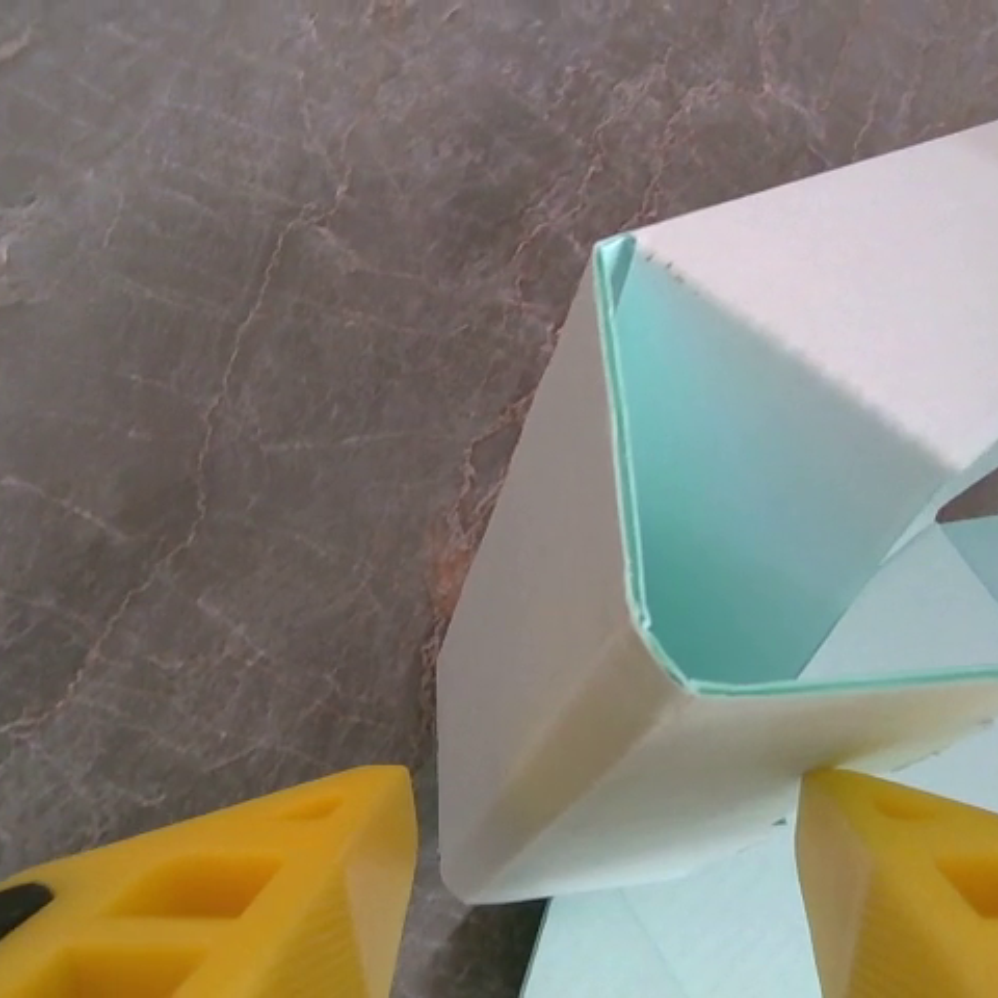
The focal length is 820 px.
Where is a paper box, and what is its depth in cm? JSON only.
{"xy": [786, 364], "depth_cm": 6.9}
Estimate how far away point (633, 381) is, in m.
0.079
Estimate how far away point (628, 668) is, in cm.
6.3
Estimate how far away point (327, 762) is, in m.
0.146
